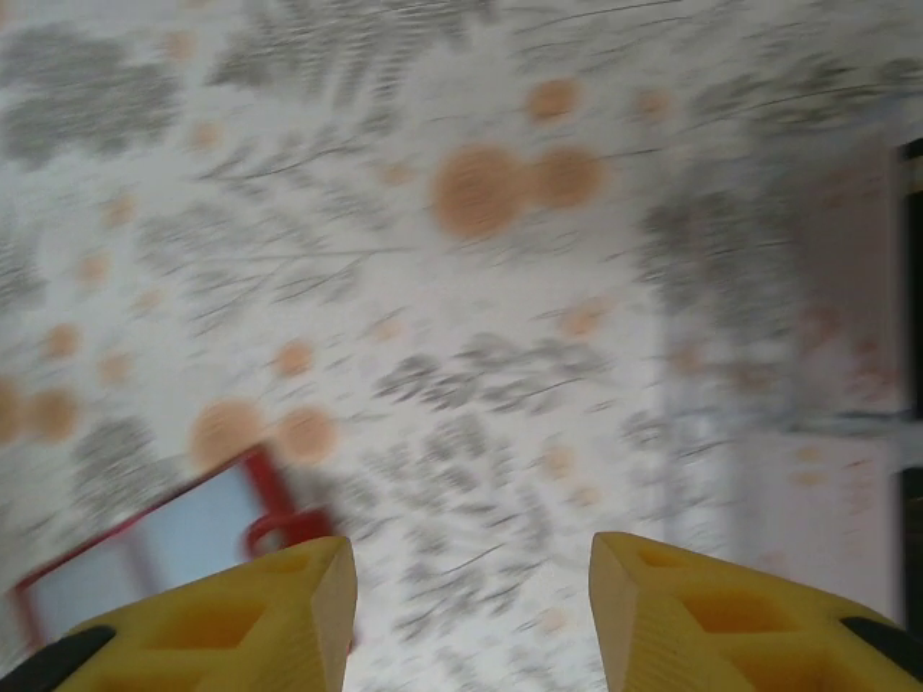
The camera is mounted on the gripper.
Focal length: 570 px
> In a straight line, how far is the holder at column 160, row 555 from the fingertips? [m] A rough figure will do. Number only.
0.25
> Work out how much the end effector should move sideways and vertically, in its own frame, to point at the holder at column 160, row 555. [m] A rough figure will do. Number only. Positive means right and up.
-0.15, -0.14
